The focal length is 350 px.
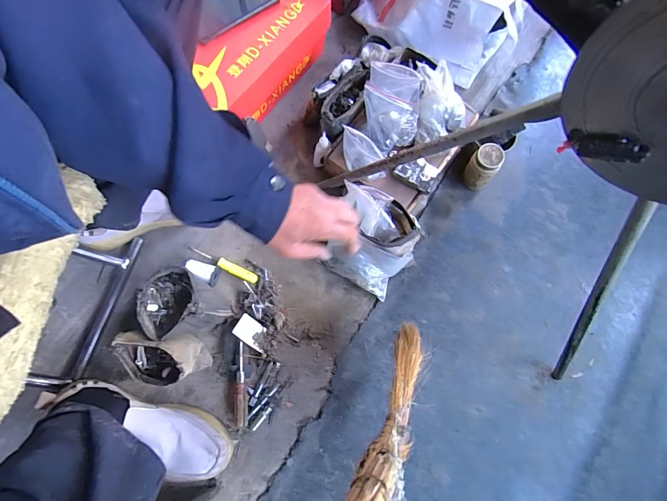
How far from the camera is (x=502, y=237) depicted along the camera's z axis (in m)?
0.620

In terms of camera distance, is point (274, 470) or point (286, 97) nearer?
point (274, 470)

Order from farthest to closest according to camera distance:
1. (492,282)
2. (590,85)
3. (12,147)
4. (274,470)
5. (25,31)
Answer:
1. (492,282)
2. (274,470)
3. (590,85)
4. (25,31)
5. (12,147)

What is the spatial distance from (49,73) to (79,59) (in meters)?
0.020

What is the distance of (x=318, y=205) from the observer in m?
0.416

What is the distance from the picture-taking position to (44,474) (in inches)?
13.27

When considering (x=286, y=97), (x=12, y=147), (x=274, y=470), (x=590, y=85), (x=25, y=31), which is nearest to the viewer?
(x=12, y=147)

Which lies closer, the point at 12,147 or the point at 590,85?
the point at 12,147

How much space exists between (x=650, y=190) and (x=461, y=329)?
1.189 feet

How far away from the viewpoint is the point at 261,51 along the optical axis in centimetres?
55.8

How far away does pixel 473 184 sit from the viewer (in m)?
0.618

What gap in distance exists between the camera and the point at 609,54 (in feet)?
0.714

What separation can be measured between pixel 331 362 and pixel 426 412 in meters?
0.170

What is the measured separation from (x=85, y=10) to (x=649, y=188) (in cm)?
42.0

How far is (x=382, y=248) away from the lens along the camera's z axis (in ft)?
1.685

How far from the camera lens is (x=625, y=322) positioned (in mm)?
592

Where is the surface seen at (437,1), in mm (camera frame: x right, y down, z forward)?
(177, -423, 589)

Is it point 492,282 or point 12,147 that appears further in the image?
point 492,282

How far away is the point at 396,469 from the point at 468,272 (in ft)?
1.240

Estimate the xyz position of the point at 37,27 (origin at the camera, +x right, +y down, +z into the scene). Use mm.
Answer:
(-171, -128, 200)

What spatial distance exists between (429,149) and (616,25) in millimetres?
200

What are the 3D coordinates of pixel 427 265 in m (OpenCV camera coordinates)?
(0.166, 0.026, 0.611)

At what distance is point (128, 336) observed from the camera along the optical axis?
0.503 meters
